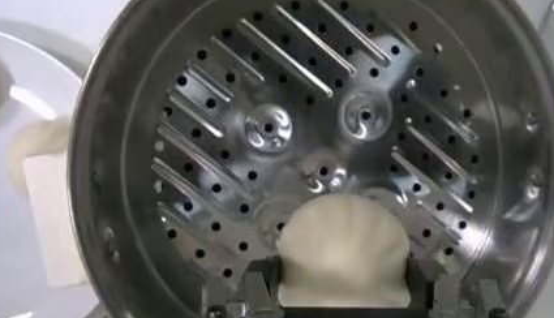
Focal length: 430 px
Tell me the distance from the camera to pixel column 137, row 125.
A: 51.5 cm
B: 30.0 cm
C: 88.4 cm
D: 17.5 cm
=> B
How far is pixel column 107, row 140 from where the picture was taken?
A: 27.1 cm
B: 16.4 cm
=> A
Estimate depth: pixel column 41, row 20.
A: 21.3 cm
B: 43.6 cm
C: 89.1 cm
D: 181.9 cm
=> B
i need the depth for pixel column 477, row 194
A: 32.0 cm
B: 14.8 cm
C: 6.8 cm
D: 69.3 cm
=> A
Taking depth into account, what's the distance between pixel column 137, row 125 and pixel column 445, row 48?
A: 3.8 cm
B: 22.8 cm
C: 12.5 cm
D: 6.9 cm
=> B
depth from camera for pixel column 309, row 55
A: 30.5 cm
B: 20.4 cm
C: 13.7 cm
=> A
Tell me the distance from the viewpoint to pixel column 445, row 48.
A: 19.4 cm
B: 30.9 cm
C: 78.4 cm
D: 49.2 cm
=> B
